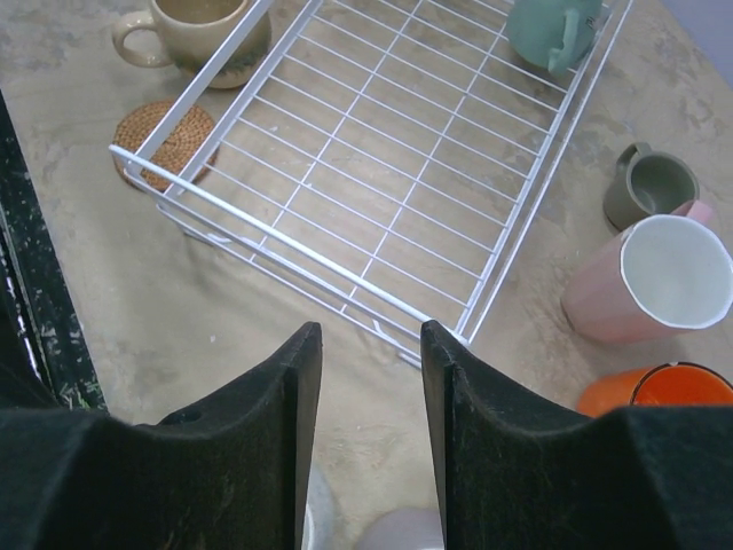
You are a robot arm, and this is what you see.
1. camera to the point at <332, 79> distance pls
(in centimetres)
46.0
2. does the point at <92, 64> sit further than 31 centimetres away from the lens
yes
3. Between the point at <542, 266> and the point at <174, 497>, what's the distance? (in centimetres)
41.3
4. What's the range from the camera to the point at <174, 497>? (in centimetres)
4.8
5. Guess how far the point at <542, 266> is from the lens. (in centimetres)
41.9
